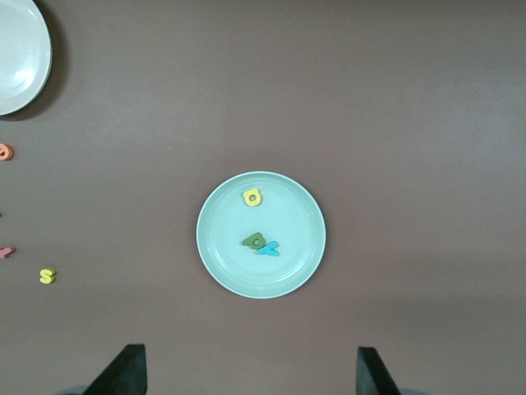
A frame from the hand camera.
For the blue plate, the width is 19.8 cm.
